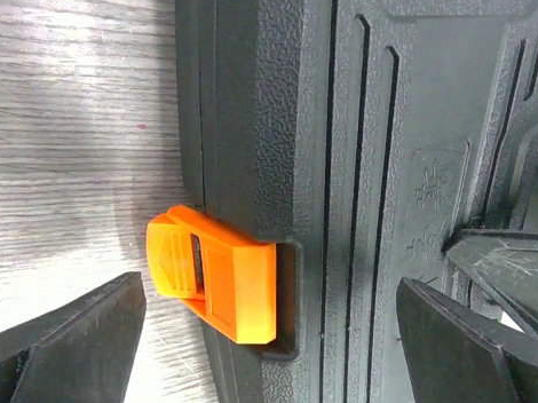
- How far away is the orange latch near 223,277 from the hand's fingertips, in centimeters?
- about 2.1 cm
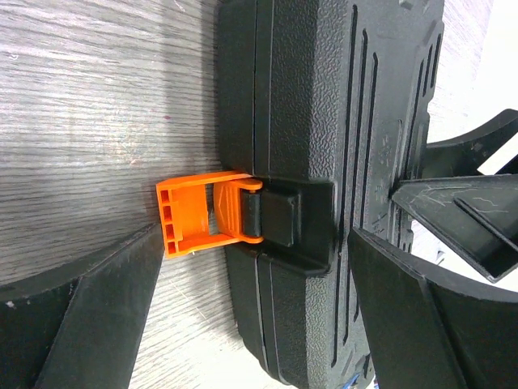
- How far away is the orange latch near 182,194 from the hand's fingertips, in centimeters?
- about 3.8 cm
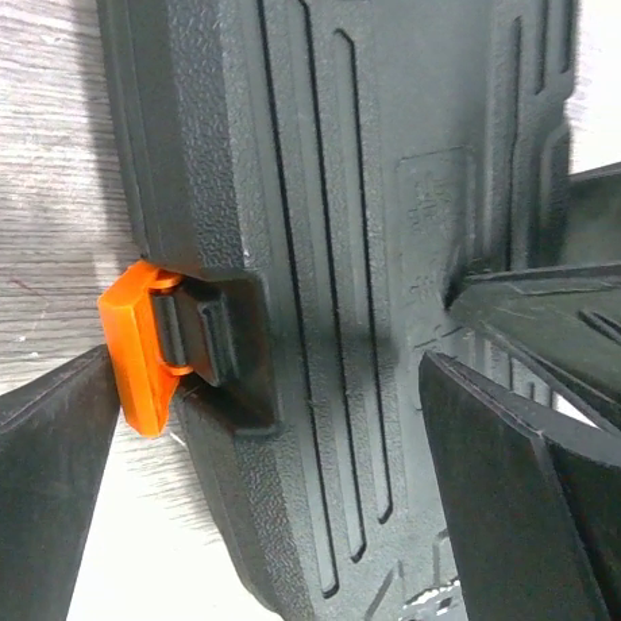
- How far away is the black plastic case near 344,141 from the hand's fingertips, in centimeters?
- about 6.2 cm
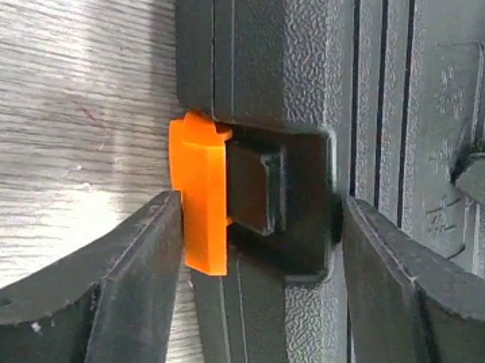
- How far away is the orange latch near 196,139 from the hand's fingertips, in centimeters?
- about 2.6 cm
